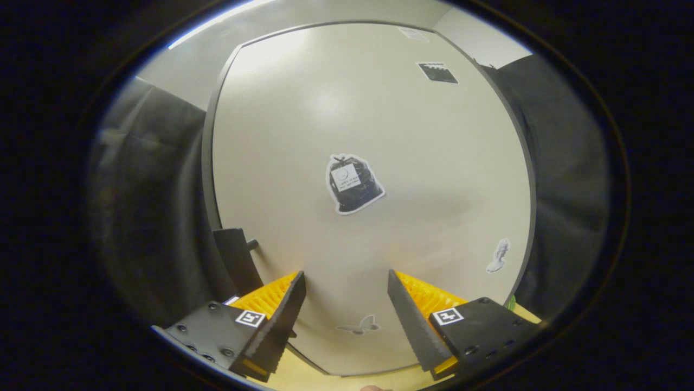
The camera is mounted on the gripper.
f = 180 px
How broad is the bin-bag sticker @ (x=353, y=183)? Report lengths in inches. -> Something like 1.4 in.
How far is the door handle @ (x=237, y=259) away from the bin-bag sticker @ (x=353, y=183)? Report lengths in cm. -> Roughly 10.6 cm in a straight line.
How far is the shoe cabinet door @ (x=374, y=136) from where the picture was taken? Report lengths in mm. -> The depth is 127 mm.
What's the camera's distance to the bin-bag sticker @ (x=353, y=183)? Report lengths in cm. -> It's 12.9 cm away.
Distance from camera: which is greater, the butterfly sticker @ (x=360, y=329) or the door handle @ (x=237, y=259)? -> I think the butterfly sticker.
